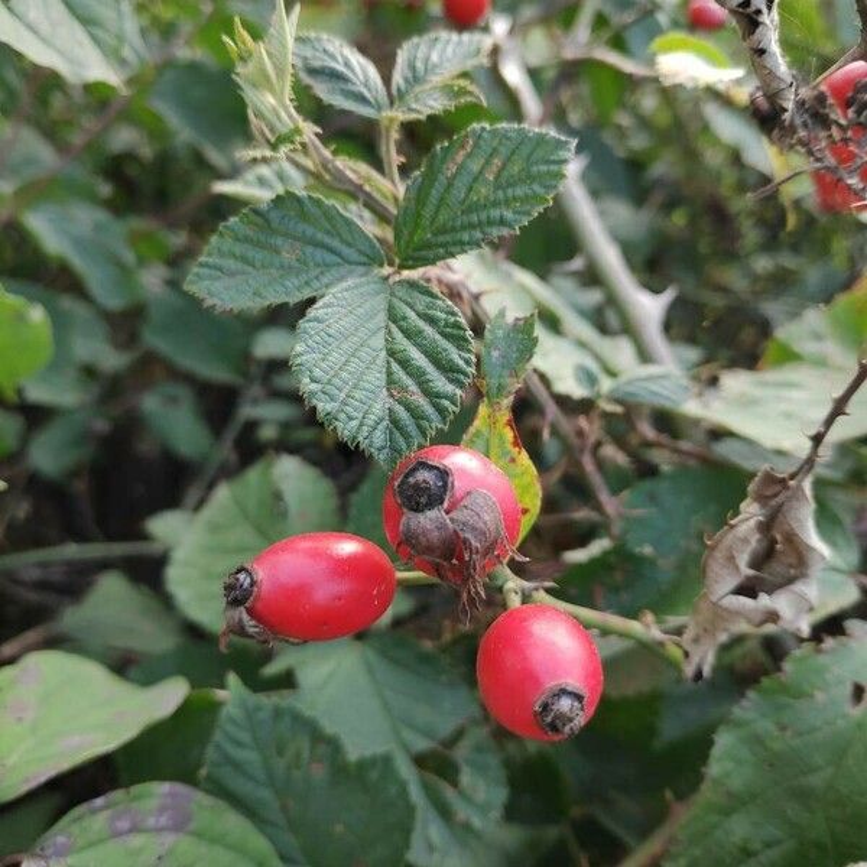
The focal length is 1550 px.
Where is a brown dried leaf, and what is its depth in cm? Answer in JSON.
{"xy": [757, 568], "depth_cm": 16.9}
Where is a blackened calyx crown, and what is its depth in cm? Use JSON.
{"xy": [424, 486], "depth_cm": 14.5}
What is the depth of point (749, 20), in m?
0.156
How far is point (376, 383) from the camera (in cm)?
15.5
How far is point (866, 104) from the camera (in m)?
0.164
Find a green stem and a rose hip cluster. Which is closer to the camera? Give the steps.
Green stem: at (590, 616), depth: about 16.7 cm
Rose hip cluster: at (450, 549), depth: about 14.6 cm
Depths: 14.6 < 16.7
Closer to the camera: rose hip cluster
